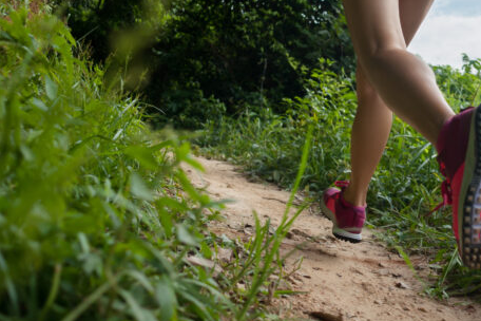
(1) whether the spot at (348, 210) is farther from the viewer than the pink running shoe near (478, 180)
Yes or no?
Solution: yes
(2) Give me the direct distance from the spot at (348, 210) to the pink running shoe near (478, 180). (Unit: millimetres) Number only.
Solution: 607
